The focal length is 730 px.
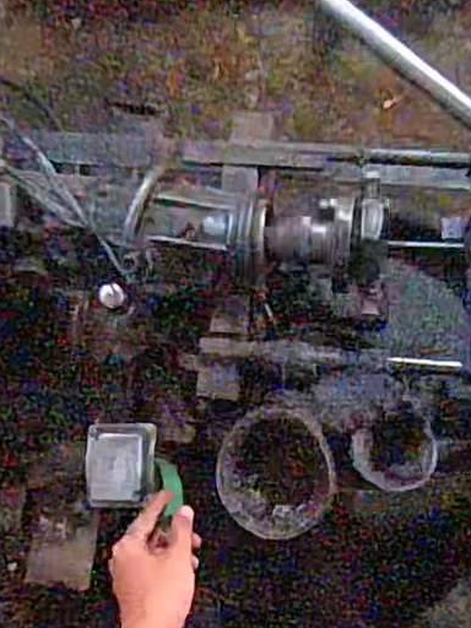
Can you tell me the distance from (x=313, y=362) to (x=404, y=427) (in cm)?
10.5

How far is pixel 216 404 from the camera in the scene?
2.323ft

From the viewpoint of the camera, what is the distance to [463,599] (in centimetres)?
59.9

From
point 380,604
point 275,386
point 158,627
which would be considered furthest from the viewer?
point 275,386

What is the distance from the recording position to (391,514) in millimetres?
656

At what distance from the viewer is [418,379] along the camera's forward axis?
2.168 feet

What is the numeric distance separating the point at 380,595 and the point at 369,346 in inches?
9.07

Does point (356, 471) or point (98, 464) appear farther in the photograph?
point (98, 464)

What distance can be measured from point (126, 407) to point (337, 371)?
0.720 feet

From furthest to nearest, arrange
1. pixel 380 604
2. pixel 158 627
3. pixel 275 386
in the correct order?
pixel 275 386 → pixel 380 604 → pixel 158 627

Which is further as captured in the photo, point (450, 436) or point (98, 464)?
point (98, 464)

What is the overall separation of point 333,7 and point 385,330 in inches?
10.69

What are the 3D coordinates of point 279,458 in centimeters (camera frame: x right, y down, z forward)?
(4.2, 14.0, 69.4)

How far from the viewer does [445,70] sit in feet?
4.881

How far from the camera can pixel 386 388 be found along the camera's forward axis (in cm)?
67.1

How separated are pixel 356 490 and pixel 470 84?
42.56 inches

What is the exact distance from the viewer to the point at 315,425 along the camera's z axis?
0.686 meters

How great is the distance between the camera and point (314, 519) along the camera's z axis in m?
0.680

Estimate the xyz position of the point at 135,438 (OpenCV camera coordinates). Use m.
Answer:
(-0.101, 0.127, 0.736)

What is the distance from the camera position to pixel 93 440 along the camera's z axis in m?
0.749

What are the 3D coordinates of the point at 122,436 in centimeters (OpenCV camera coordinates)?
(-11.5, 12.5, 73.9)

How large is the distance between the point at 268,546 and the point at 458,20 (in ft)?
3.868
